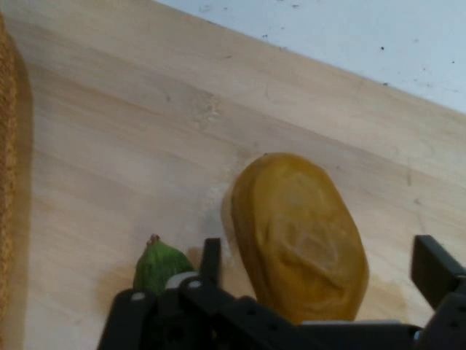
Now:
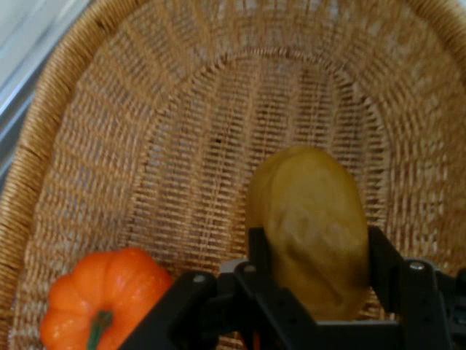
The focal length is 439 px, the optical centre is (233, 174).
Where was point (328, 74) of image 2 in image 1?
out of view
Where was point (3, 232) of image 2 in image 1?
out of view
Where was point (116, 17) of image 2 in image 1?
out of view
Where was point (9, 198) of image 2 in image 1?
out of view
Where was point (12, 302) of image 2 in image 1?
out of view
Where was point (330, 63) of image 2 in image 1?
out of view
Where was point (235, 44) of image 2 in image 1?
out of view
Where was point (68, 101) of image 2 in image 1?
out of view
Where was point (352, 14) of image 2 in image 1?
out of view
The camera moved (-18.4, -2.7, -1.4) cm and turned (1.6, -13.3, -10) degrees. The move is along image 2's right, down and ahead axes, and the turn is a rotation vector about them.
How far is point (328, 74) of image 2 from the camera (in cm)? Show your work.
Match in image 1: out of view, so can't triangulate
Depth by eye ≈ 31.7 cm
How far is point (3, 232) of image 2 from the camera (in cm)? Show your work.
Match in image 1: out of view, so can't triangulate
Depth by eye ≈ 26.3 cm
